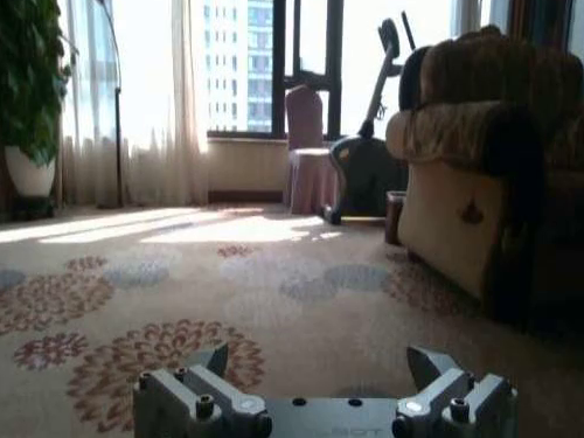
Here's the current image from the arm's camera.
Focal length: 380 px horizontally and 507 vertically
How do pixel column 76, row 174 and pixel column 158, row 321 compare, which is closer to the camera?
pixel column 158, row 321
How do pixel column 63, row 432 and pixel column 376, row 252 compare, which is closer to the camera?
pixel column 63, row 432
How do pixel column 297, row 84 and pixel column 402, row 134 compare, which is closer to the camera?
pixel column 402, row 134
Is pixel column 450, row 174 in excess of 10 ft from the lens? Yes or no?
no
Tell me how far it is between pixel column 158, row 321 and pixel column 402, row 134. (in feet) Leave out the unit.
4.6
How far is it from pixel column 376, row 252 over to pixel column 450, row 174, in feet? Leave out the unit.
2.3
